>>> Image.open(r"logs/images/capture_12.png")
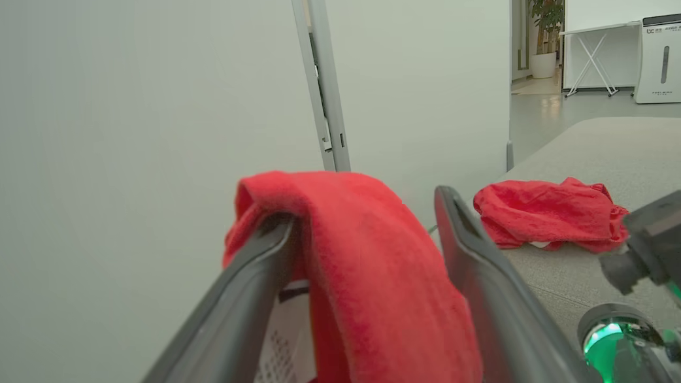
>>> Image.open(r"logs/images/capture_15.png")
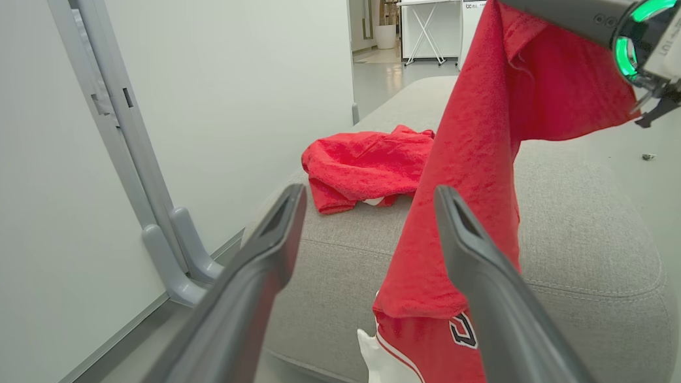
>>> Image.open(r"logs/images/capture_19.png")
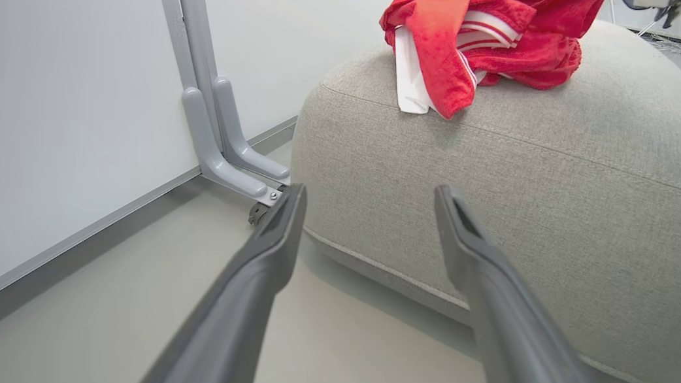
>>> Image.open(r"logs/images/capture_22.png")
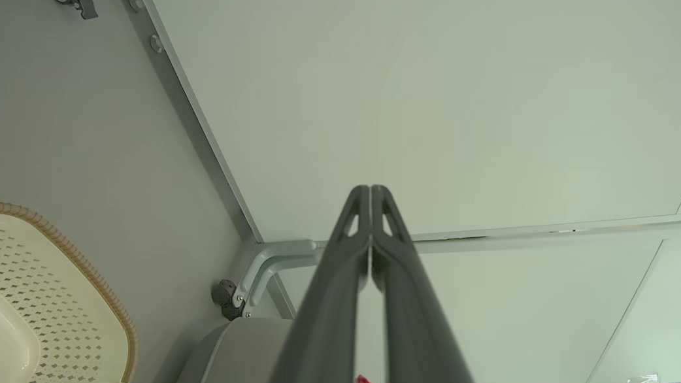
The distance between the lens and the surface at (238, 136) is 772 millimetres.
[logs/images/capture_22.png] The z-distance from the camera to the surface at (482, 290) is 1008 millimetres.
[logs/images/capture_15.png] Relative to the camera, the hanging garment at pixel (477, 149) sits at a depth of 202 millimetres.
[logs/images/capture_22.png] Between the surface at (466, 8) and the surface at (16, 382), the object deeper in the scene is the surface at (466, 8).
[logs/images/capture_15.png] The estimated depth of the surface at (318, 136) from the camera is 1194 millimetres.
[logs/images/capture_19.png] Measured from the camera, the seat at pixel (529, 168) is 289 millimetres away.
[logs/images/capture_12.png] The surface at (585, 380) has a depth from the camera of 51 millimetres.
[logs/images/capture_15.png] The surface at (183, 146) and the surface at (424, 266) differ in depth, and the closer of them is the surface at (424, 266).
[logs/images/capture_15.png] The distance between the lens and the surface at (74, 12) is 500 millimetres.
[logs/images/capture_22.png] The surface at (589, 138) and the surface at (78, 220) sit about 991 millimetres from each other.
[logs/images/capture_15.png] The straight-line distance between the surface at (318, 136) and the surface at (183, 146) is 559 millimetres.
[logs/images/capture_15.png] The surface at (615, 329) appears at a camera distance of 290 millimetres.
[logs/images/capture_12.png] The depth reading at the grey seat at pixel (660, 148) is 693 millimetres.
